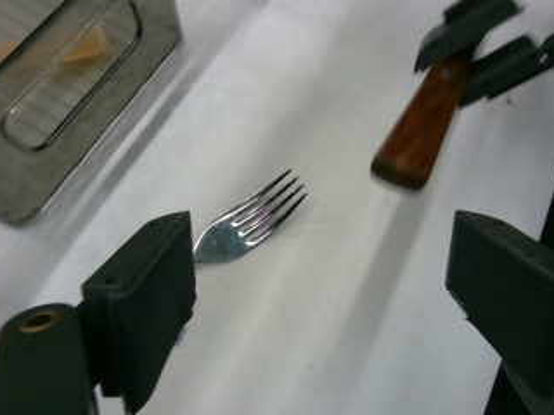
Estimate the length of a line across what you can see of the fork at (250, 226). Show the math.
Actual size ≈ 2.4 cm
Edges: (235, 205), (260, 241)
Size in the image = √((260 - 235)² + (241 - 205)²) = 44 px
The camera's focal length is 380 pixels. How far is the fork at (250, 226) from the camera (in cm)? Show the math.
Distance from the camera = focal length × actual size / size in the image = 380 × 2.4 / 44 = 20.7 cm
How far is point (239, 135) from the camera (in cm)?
21.9
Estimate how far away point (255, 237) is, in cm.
20.1
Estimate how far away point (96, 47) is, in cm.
21.4
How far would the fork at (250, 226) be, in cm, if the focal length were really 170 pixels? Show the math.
Distance from the camera = focal length × actual size / size in the image = 170 × 2.4 / 44 = 9.3 cm
